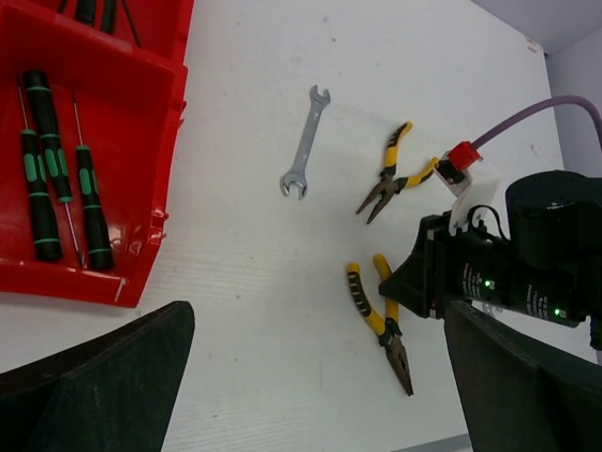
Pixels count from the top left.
If you swept your eyes down from the top edge of the picture, which of the green-handled screwdriver at pixel (101, 260) or the broader wrench at pixel (294, 176) would you come to first?
Answer: the broader wrench
To set a cup down as far from the green-handled screwdriver at pixel (101, 260) as possible, which side of the image should it go on, left or right?
Answer: right
Suppose wrapping paper unrolled sideways across the frame reached the pliers at pixel (387, 330) first and the broader wrench at pixel (294, 176) second. Which edge, right or left, did it start at?
Answer: right
If air were blown at the green-handled screwdriver at pixel (101, 260) from the photo's middle outward, which way would the green-handled screwdriver at pixel (101, 260) be pushed, left or right?
Answer: left
If the broader wrench at pixel (294, 176) were in the middle of the frame, which direction, right or left, would the camera turn to put the pliers at pixel (387, 330) there instead?
Answer: right
